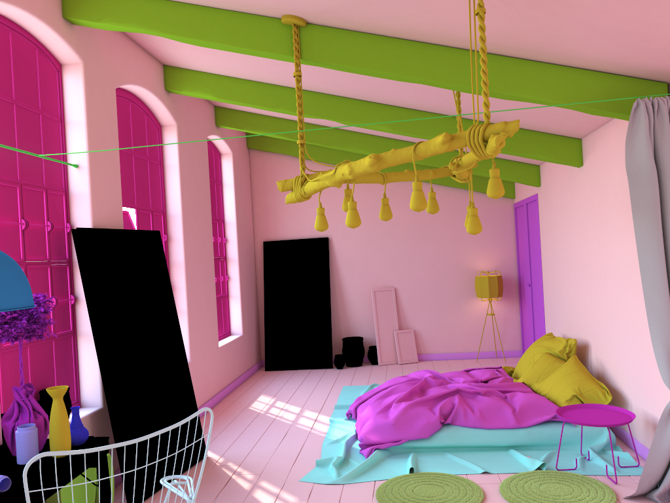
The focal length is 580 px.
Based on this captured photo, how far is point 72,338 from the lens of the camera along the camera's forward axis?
4.84 meters

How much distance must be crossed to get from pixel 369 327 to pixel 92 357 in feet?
19.0

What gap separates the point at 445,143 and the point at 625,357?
319 cm

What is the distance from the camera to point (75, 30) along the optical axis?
475 cm

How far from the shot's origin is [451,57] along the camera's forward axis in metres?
4.24

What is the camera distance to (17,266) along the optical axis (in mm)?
2594

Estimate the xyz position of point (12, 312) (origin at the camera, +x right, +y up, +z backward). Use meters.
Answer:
(-1.82, -0.31, -3.28)

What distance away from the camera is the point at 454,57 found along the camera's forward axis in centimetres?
424

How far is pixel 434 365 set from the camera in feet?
30.9

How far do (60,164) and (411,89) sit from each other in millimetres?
3198

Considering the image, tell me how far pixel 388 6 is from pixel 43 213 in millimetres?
3026

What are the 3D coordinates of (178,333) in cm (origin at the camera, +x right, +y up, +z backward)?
(-150, -73, -559)

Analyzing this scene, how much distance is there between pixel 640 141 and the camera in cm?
388

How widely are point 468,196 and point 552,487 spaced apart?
20.2 ft

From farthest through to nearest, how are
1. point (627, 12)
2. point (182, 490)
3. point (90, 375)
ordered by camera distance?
point (90, 375) → point (627, 12) → point (182, 490)

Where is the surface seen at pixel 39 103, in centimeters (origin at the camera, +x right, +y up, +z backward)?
(-233, 122, -457)

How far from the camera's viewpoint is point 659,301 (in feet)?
12.7

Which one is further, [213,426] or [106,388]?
[213,426]

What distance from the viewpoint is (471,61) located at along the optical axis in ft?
11.0

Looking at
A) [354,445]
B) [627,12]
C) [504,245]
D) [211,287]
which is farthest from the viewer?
[504,245]

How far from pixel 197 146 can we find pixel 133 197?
1.68 meters

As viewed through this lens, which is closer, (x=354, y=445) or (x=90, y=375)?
(x=90, y=375)

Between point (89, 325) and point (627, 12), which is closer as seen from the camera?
point (627, 12)
